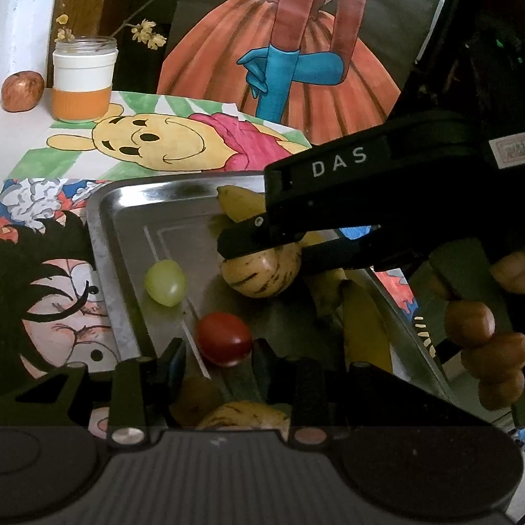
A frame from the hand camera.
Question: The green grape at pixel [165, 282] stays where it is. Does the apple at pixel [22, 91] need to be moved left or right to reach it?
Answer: Right

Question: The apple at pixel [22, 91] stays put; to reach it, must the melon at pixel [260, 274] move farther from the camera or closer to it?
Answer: Farther

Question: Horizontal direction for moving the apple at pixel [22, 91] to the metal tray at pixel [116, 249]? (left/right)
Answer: Right

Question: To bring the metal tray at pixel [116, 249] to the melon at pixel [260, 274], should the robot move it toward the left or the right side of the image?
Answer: Right

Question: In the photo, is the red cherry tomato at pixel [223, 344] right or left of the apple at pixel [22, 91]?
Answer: Right

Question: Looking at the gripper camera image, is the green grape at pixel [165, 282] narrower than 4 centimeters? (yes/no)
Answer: Yes

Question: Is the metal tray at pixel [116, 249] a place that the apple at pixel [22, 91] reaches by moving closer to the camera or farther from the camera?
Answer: Closer

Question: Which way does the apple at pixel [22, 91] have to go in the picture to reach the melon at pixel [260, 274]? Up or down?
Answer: Down

